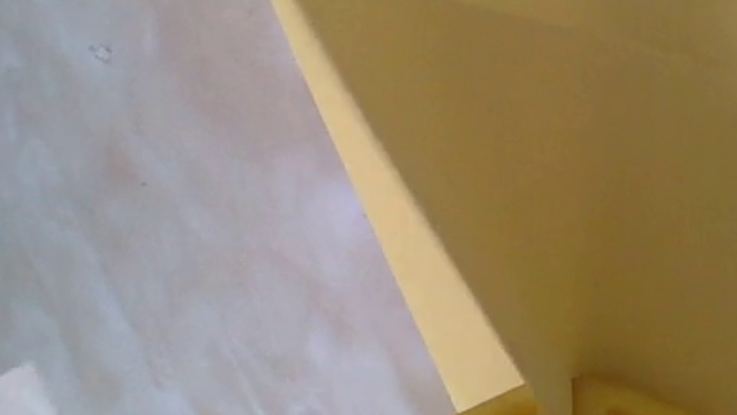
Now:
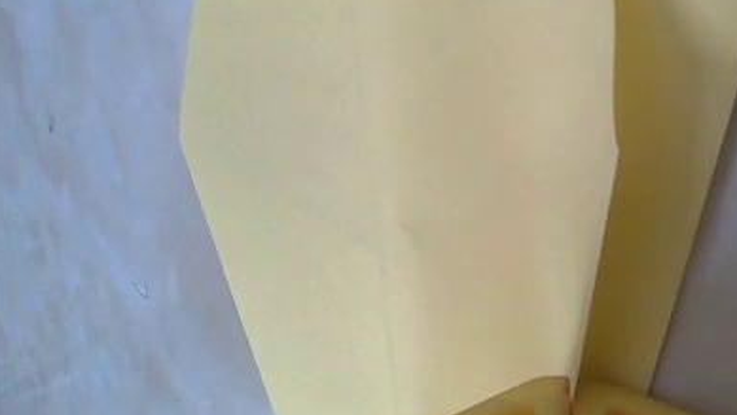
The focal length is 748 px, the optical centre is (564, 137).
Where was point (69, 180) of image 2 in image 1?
out of view
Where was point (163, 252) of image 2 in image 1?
[139, 0]
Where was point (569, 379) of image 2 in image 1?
moved
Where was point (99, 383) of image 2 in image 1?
[32, 184]
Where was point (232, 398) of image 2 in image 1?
[222, 167]
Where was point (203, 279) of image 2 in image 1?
[195, 23]
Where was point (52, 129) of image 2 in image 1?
out of view
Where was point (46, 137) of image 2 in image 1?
out of view
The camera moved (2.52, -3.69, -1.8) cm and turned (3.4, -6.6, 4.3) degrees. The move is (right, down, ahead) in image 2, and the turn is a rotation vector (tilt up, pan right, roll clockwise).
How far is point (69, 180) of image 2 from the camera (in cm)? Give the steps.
In image 1: out of view, so can't triangulate
Depth ≈ 19.2 cm
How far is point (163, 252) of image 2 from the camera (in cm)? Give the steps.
In image 1: (139, 0)
Lens distortion: small
Without the rotation = (139, 0) rotated by (-3.4, 6.6, -4.3) degrees = (242, 79)
Shift in y = 79 − 252 = -173 px
Pixels from centre = 79 − 137 = -58 px
Depth = (focal length × move down − pixels from centre × move ahead) / shift = (748 × (-3.69) − (-58) × (-1.8)) / (-173) = (-2760.12 − 104.4) / (-173) = -2864.52 / (-173) = 16.6 cm
